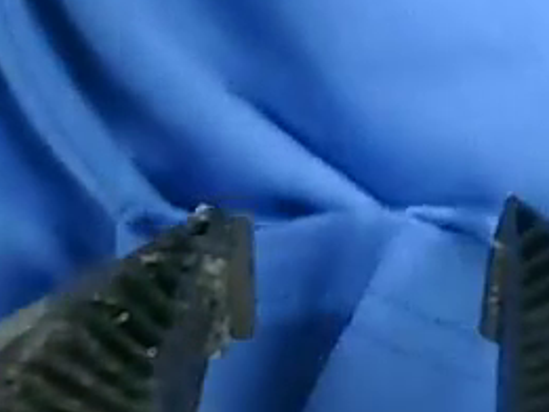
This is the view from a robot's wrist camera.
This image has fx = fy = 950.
Question: Camera-to-point at <213, 228> range? Measure in cm. A rough figure will do. Leave out the unit.
Answer: 13

Question: Kindly provide the distance between the point at <213, 228> and the point at <457, 24>. Measure in cm. A rough figure will do. Leave out the unit.
Answer: 5

Question: How much distance separates the camera from the point at <505, 293>? Measure in cm. A rough figure will do. Leave out the unit.
Answer: 11

Question: Report the depth value at the point at <120, 28>. Measure in cm. A rough figure will do. Leave out the unit.
Answer: 15

Question: Estimate how far from the lens the point at <497, 70> is. Measure in cm. A rough figure will do. Leave out the unit.
Answer: 14

Question: How far off is the point at <457, 24> from whoever took this picture? Measure in cm. A rough figure will do. Leave out the unit.
Answer: 14

